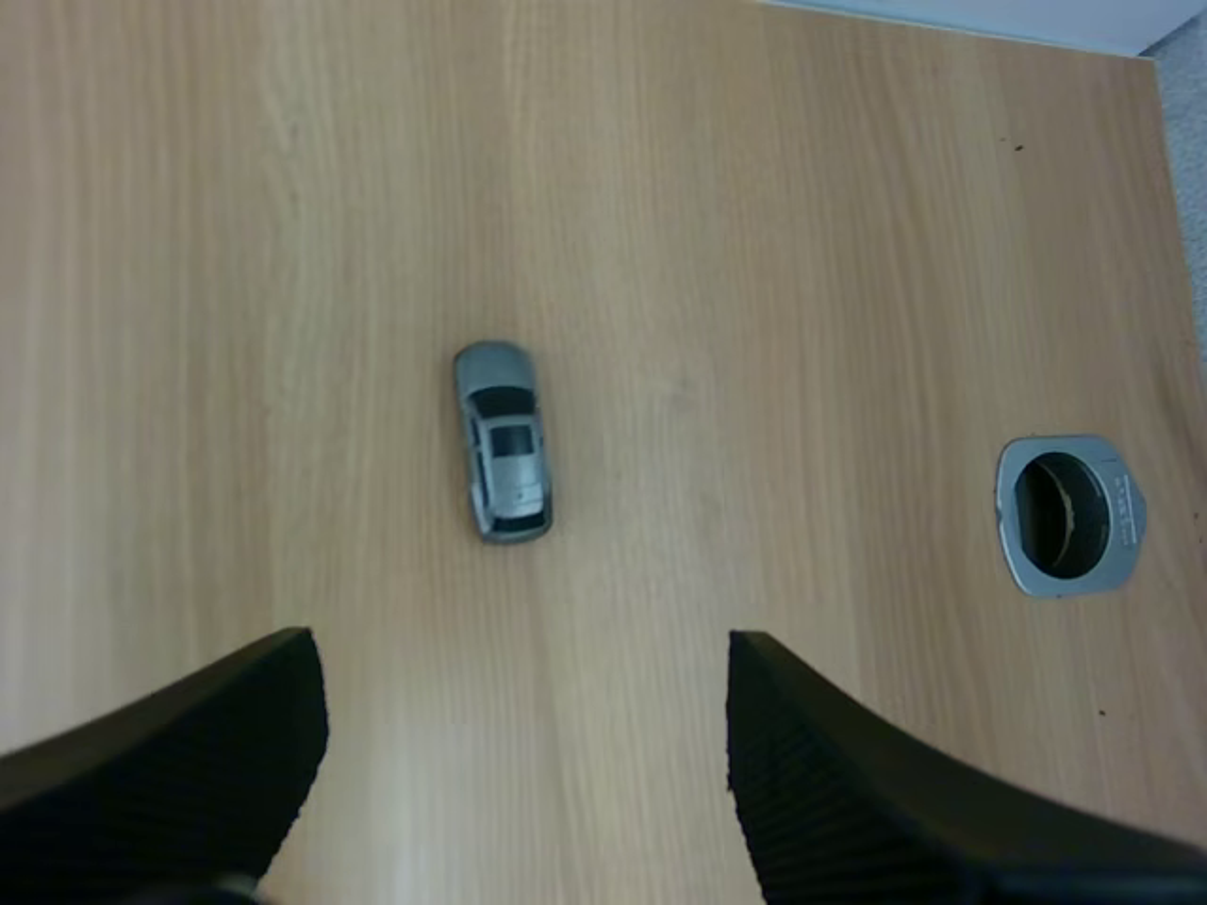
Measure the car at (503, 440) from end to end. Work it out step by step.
True span ≈ 6.7 cm
Opposite edges: (491, 342), (516, 542)
Apparent span = √((516 − 491)² + (542 − 342)²) = 202 px
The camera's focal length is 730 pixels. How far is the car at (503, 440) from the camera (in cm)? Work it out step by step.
Distance = focal length × true span ÷ apparent span = 730 × 6.7 ÷ 202 = 24.2 cm
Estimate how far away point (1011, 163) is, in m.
0.34
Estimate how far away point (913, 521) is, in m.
0.30
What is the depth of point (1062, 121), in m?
0.35
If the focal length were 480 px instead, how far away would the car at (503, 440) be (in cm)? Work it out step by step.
Distance = focal length × true span ÷ apparent span = 480 × 6.7 ÷ 202 = 15.9 cm
